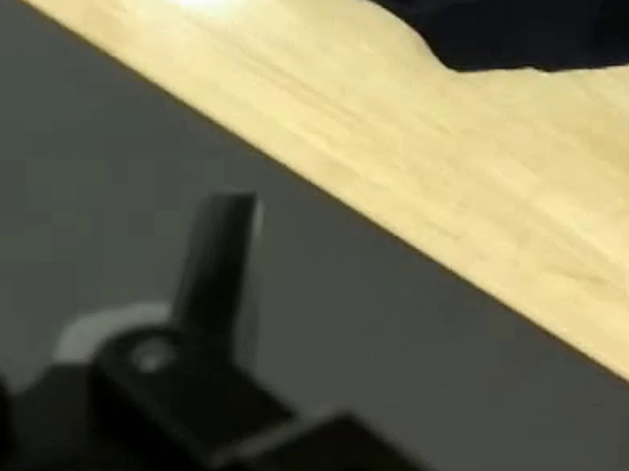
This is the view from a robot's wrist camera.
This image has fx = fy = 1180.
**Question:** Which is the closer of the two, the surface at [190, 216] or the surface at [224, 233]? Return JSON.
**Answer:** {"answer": "surface at [224, 233]"}

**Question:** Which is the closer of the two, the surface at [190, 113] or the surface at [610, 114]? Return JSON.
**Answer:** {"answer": "surface at [610, 114]"}

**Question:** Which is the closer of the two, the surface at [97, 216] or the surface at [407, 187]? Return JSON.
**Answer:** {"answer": "surface at [407, 187]"}

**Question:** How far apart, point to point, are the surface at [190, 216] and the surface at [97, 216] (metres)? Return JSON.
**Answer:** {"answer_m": 0.15}

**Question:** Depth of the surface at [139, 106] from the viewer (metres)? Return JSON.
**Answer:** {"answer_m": 1.78}

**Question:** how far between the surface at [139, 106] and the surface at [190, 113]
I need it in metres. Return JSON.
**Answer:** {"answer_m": 0.08}

